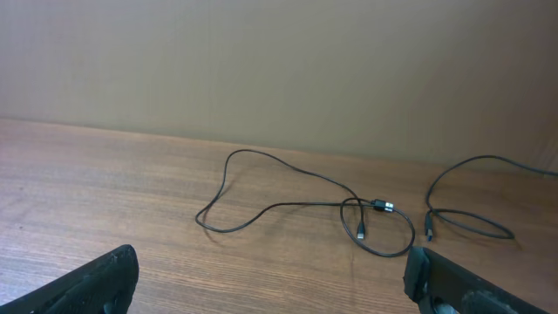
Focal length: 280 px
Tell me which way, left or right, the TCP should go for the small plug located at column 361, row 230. right
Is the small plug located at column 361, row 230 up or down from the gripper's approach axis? down
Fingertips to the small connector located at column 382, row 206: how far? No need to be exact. 39 centimetres
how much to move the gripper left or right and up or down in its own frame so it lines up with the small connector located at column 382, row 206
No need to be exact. right by 17 centimetres; down by 19 centimetres
